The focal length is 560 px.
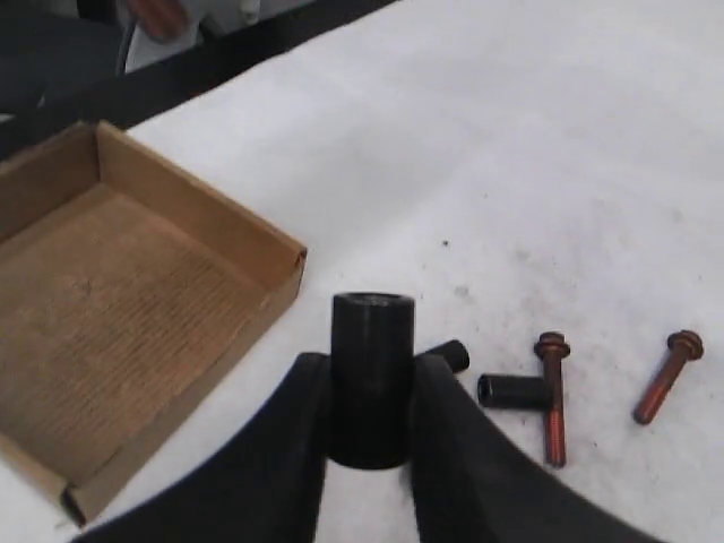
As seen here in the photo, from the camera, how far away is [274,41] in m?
0.49

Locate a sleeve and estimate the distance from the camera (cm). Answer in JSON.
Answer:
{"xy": [372, 333], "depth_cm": 10.4}

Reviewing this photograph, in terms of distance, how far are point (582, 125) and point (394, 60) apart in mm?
173

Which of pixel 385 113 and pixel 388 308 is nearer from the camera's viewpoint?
pixel 388 308

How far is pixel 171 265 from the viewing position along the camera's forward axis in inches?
12.33

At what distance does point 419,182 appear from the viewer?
40.1 cm

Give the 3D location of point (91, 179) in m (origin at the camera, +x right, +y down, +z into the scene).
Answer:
(-0.164, -0.041, 0.340)

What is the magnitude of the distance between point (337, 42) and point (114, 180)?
0.832ft

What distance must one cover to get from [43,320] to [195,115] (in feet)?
0.61

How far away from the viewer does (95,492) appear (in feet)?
0.73

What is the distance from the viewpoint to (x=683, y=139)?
0.50 meters

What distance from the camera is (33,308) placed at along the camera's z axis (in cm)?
28.4

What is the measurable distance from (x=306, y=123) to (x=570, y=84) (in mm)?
267

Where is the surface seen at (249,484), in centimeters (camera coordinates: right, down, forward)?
(-1.4, 3.0, 7.0)

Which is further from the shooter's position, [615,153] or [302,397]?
[615,153]

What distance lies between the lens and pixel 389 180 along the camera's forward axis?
0.40m

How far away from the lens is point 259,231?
29.5 cm

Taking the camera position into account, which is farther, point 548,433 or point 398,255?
point 398,255
